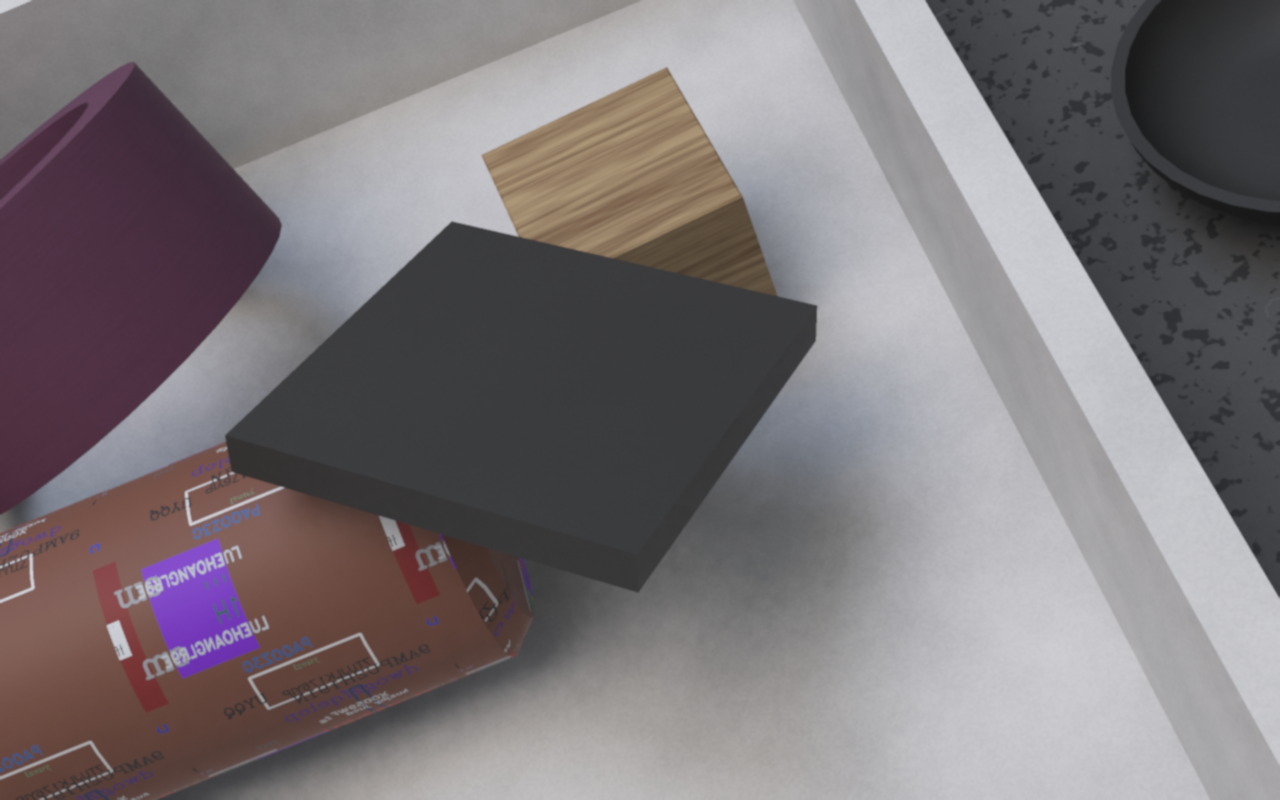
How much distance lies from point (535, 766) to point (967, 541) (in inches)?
3.88

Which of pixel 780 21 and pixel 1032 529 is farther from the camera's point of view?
pixel 780 21

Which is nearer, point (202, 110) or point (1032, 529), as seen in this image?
point (1032, 529)

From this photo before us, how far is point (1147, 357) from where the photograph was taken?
419mm

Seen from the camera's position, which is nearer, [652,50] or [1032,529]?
[1032,529]

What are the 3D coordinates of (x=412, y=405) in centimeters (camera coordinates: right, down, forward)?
(-4.2, 0.1, 36.3)

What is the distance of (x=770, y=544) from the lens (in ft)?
1.36

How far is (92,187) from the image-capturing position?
406mm

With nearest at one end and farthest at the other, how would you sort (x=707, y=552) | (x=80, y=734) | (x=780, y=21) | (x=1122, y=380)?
(x=1122, y=380)
(x=80, y=734)
(x=707, y=552)
(x=780, y=21)

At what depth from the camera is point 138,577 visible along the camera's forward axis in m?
0.37

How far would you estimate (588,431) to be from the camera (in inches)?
13.98

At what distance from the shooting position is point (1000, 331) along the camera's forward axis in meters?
0.38

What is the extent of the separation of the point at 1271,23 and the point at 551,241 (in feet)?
0.58

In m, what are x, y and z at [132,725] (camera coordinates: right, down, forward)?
(-0.097, 0.062, 0.376)

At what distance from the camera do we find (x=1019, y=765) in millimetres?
370

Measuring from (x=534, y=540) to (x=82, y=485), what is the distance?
183 mm

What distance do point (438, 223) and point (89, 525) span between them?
0.14 metres

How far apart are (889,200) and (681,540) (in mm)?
99

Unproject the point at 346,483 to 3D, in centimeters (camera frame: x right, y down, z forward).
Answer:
(-5.2, 1.5, 34.9)

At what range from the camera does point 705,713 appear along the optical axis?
1.293 ft

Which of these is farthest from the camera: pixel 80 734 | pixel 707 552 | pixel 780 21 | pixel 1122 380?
pixel 780 21

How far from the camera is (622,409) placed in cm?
36.0

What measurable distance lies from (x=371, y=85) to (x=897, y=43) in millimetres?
182
